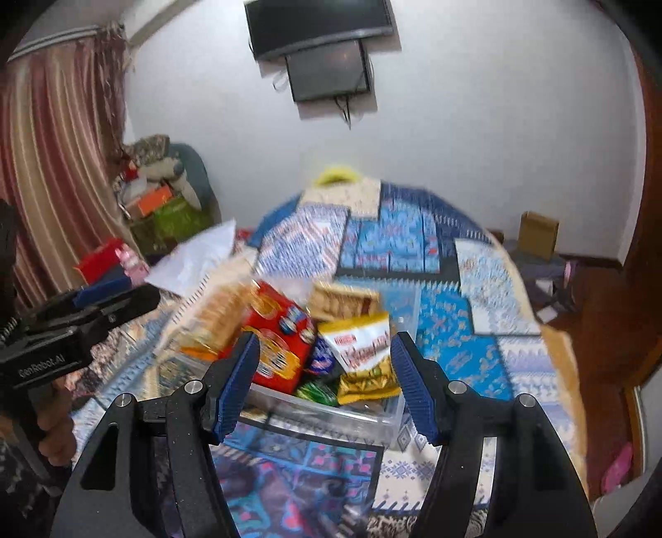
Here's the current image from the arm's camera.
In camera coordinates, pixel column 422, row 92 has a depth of 93.6 centimeters.
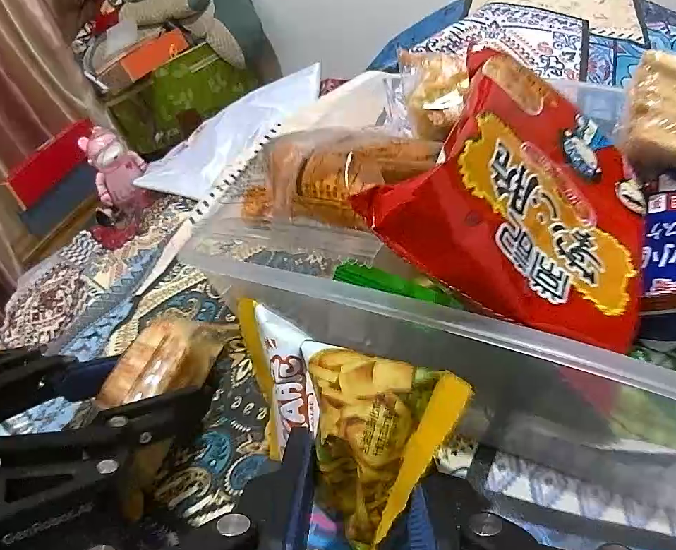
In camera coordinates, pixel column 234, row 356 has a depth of 21.0 centimeters.
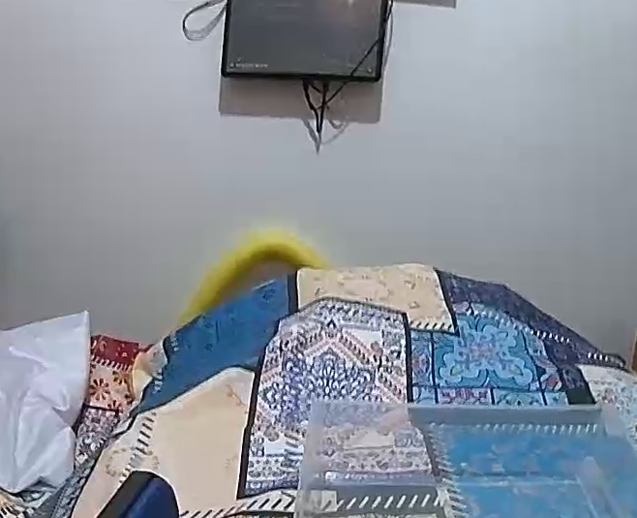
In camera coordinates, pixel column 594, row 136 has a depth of 147.8 centimeters.
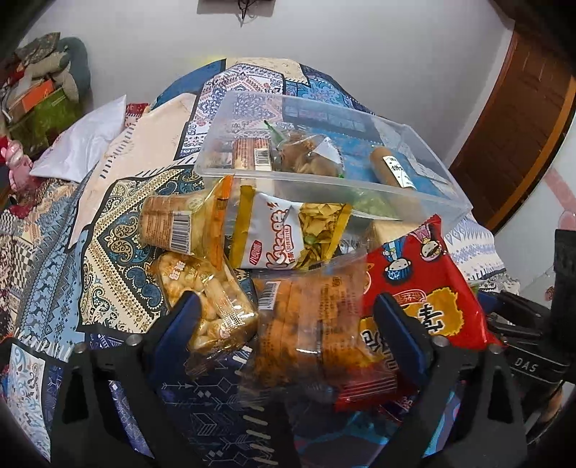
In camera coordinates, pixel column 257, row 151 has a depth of 22.0 centimeters.
